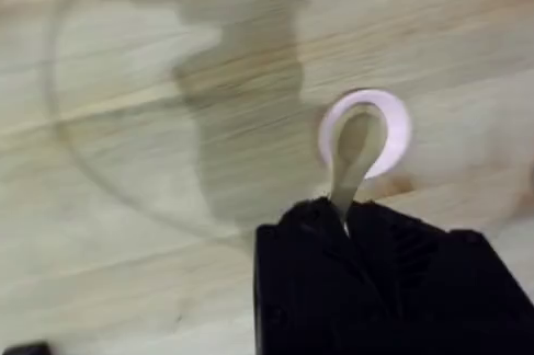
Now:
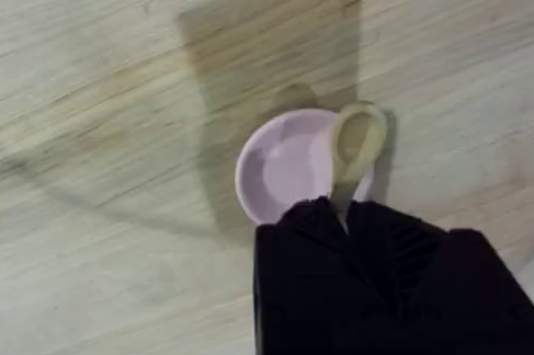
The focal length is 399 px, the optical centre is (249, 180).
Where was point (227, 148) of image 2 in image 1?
[317, 111]
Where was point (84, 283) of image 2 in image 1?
[200, 196]
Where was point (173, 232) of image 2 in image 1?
[269, 166]
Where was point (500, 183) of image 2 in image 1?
[485, 164]
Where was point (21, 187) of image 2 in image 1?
[182, 117]
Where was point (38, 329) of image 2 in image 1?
[157, 229]
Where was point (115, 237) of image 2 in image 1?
[231, 163]
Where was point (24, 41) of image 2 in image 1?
[215, 24]
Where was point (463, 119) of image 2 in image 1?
[464, 115]
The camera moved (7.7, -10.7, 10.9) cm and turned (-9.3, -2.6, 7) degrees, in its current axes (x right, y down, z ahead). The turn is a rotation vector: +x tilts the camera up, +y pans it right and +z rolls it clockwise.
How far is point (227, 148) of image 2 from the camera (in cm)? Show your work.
Match in image 1: (317, 111)
Lens distortion: small
Without the rotation = (317, 111) rotated by (9.3, 2.6, -7) degrees = (326, 31)
Parallax in y = 31 - 148 = -117 px
Pixels from centre = 31 - 180 = -149 px
Depth = (focal length * move down - pixels from centre * move ahead) / parallax = (399 * (-10.7) - (-149) * 10.9) / (-117) = (-4269.3 - (-1624.1)) / (-117) = -2645.2 / (-117) = 22.6 cm
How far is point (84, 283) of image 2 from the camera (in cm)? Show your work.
Match in image 1: (200, 196)
Lens distortion: small
Without the rotation = (200, 196) rotated by (9.3, 2.6, -7) degrees = (216, 136)
Parallax in y = 136 - 283 = -147 px
Pixels from centre = 136 - 180 = -44 px
Depth = (focal length * move down - pixels from centre * move ahead) / parallax = (399 * (-10.7) - (-44) * 10.9) / (-147) = (-4269.3 - (-479.6)) / (-147) = -3789.7 / (-147) = 25.8 cm
